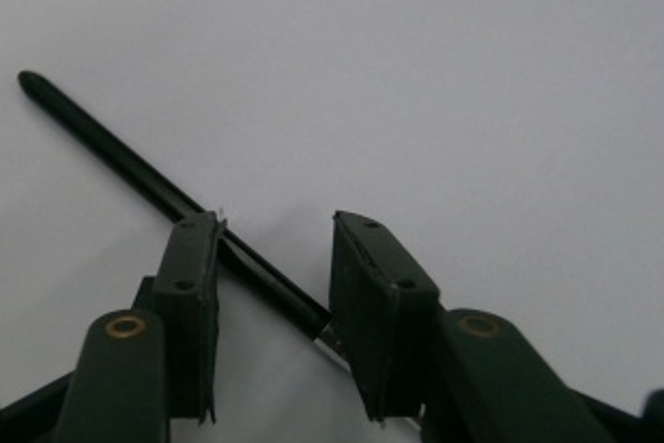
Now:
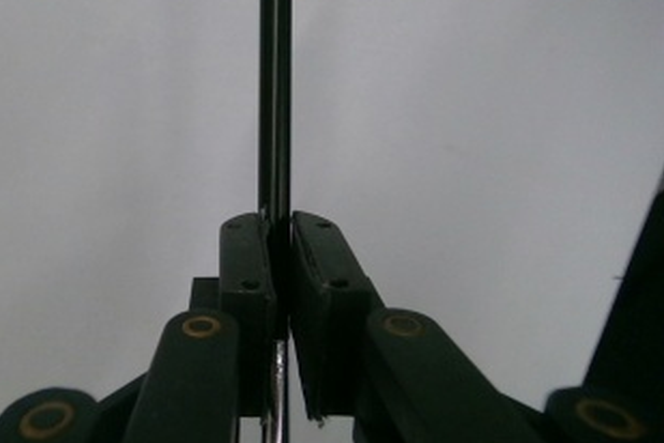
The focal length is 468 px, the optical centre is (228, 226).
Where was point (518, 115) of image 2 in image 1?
out of view
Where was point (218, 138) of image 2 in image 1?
[422, 108]
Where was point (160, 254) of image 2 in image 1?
[321, 224]
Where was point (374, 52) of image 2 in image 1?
[637, 59]
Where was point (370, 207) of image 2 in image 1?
[617, 240]
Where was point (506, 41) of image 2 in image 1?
out of view
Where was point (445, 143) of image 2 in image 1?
out of view
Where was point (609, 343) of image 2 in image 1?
out of view
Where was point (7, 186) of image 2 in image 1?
[153, 97]
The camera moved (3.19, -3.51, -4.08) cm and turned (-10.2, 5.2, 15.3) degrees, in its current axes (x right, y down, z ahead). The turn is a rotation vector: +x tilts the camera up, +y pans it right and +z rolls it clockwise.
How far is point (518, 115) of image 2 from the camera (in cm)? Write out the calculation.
Match in image 1: out of view, so can't triangulate
Depth by eye ≈ 16.8 cm
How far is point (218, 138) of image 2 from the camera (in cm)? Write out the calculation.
Match in image 1: (422, 108)
Lens distortion: small
Corrected for the turn = (422, 108) rotated by (10.2, -5.2, -15.3) degrees = (336, -24)
Parallax in y = -24 - 138 = -162 px
Pixels from centre = -24 - 226 = -250 px
Depth = (focal length × move down - pixels from centre × move ahead) / parallax = (468 × (-3.51) - (-250) × (-4.08)) / (-162) = (-1642.68 - 1020) / (-162) = -2662.68 / (-162) = 16.4 cm
